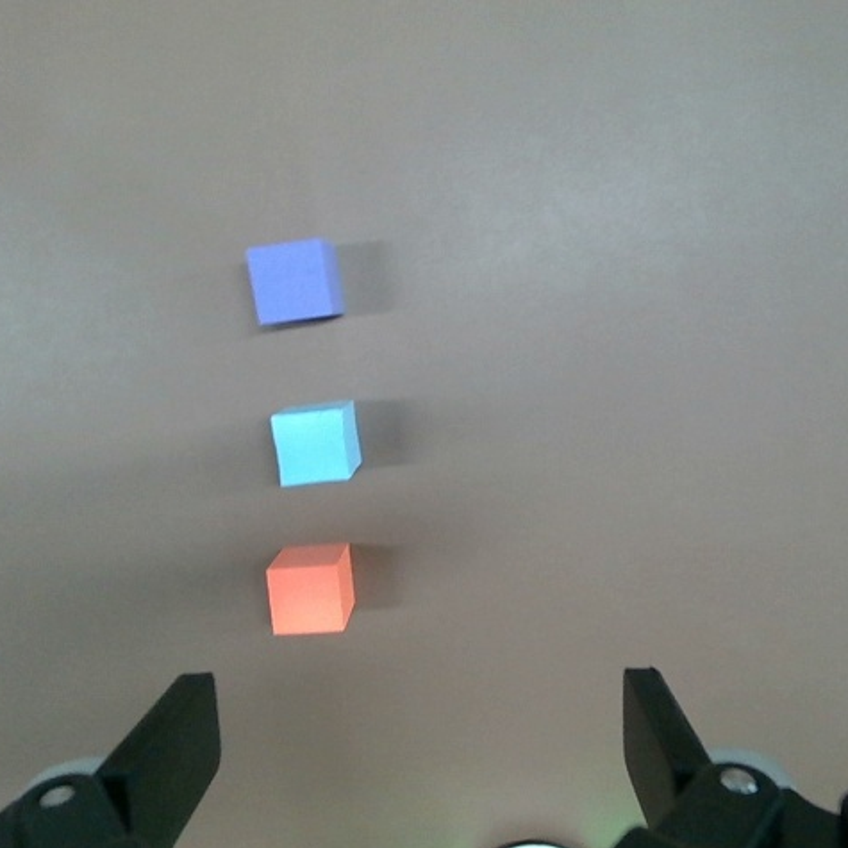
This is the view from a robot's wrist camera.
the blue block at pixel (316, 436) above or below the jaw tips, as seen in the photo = above
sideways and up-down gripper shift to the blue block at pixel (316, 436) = left by 10.7 cm, then up by 0.9 cm
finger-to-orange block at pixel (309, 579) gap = 44.7 cm
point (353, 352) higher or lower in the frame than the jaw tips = higher
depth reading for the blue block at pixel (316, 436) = 56.2 cm
